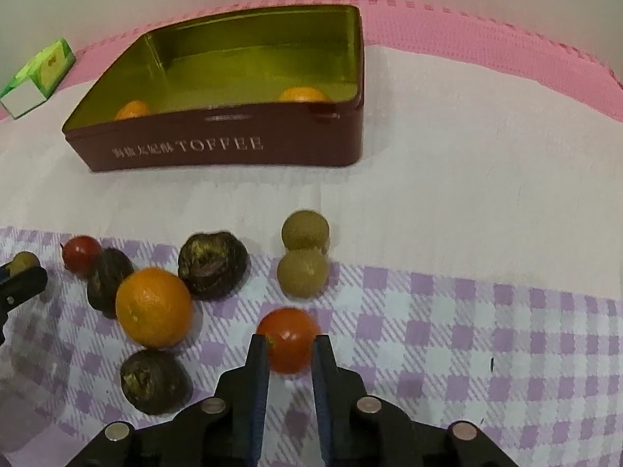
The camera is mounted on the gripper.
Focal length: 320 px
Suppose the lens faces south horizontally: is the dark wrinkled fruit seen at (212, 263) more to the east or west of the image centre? east
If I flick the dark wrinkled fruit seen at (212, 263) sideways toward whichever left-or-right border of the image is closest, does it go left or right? left
